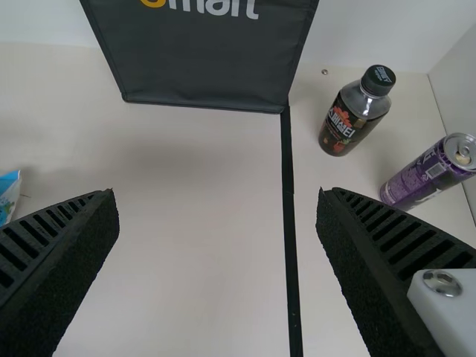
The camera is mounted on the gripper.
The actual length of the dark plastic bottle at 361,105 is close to 6.4 inches.
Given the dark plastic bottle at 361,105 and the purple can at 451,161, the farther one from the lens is the dark plastic bottle.
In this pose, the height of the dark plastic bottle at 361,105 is 6.5 inches.
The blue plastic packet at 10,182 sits 15.9 inches from the camera.
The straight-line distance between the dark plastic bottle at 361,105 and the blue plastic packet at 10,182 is 19.7 inches.
